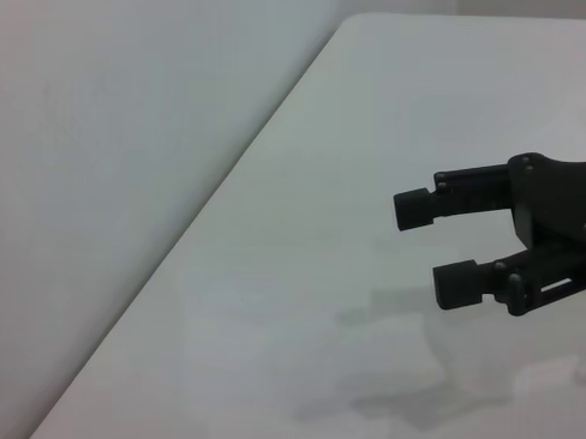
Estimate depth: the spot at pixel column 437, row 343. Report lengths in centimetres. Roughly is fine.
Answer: 42 cm
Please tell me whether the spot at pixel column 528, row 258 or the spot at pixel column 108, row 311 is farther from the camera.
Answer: the spot at pixel column 108, row 311
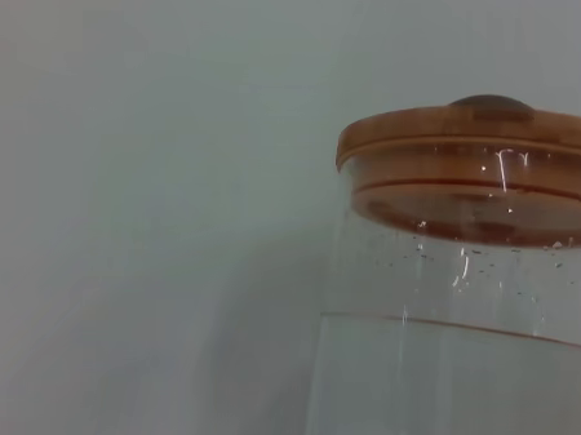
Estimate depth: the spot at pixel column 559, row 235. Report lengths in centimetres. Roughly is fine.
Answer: 35 cm
